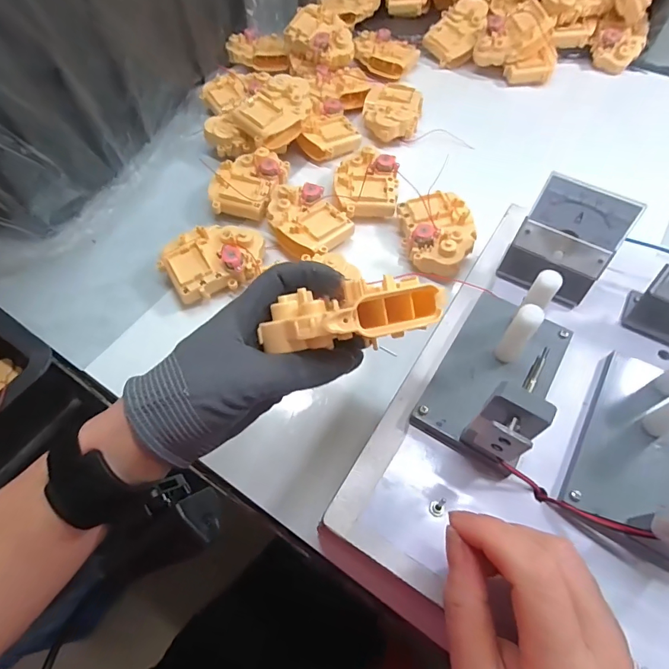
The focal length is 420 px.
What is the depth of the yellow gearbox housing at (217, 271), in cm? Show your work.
Opposite edges: (160, 271), (263, 236)
True size ≈ 10.7 cm
Size in the image = √((263 − 160)² + (271 − 236)²) = 109 px
Distance from the camera = focal length × true size / size in the image = 420 × 10.7 / 109 = 41.2 cm
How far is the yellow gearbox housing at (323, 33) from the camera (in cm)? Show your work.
Opposite edges: (284, 37), (352, 37)
True size ≈ 9.7 cm
Size in the image = 352 − 284 = 68 px
Distance from the camera = focal length × true size / size in the image = 420 × 9.7 / 68 = 59.9 cm
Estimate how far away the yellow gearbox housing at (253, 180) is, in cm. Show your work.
Opposite edges: (210, 182), (286, 182)
True size ≈ 8.9 cm
Size in the image = 286 − 210 = 76 px
Distance from the camera = focal length × true size / size in the image = 420 × 8.9 / 76 = 49.2 cm
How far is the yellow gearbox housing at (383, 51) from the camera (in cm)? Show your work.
Opposite edges: (354, 54), (419, 54)
True size ≈ 9.9 cm
Size in the image = 419 − 354 = 65 px
Distance from the camera = focal length × true size / size in the image = 420 × 9.9 / 65 = 64.0 cm
